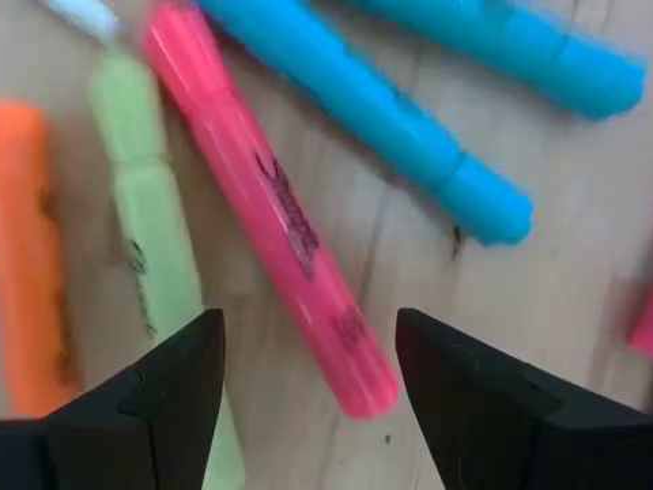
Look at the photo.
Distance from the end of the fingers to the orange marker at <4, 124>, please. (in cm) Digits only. 8.9
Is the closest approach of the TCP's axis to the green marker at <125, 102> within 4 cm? No
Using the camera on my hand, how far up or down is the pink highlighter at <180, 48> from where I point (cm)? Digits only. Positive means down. -6.3
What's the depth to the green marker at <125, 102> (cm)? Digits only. 11.2
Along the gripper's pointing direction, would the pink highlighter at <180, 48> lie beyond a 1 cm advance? Yes
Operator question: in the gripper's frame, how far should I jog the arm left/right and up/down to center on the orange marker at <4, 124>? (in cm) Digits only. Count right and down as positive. (-7.5, -4.6)
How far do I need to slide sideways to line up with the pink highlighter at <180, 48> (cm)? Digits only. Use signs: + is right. -3.3
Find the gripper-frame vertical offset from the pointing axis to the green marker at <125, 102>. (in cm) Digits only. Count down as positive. -5.1
